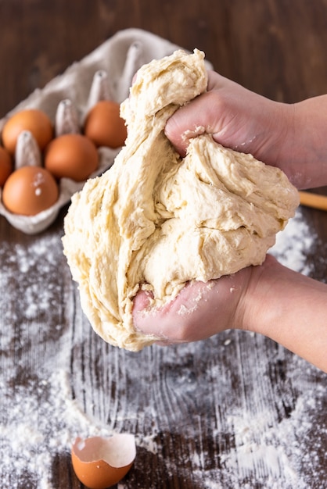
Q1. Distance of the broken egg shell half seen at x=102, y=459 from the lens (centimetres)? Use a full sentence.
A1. The estimated depth of the broken egg shell half seen at x=102, y=459 from the camera is 67.1 cm.

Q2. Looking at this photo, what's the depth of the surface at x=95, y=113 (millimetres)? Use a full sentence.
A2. Looking through the camera, the surface at x=95, y=113 is about 838 mm away.

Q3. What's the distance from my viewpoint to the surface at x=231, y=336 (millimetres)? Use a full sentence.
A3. The distance between the lens and the surface at x=231, y=336 is 755 mm.

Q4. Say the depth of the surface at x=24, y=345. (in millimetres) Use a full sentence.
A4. The camera is separated from the surface at x=24, y=345 by 752 mm.

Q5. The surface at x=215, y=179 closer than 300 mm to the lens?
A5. No

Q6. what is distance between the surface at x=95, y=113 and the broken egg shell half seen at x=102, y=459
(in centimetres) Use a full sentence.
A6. Taking depth into account, the surface at x=95, y=113 and the broken egg shell half seen at x=102, y=459 are 31.4 cm apart.

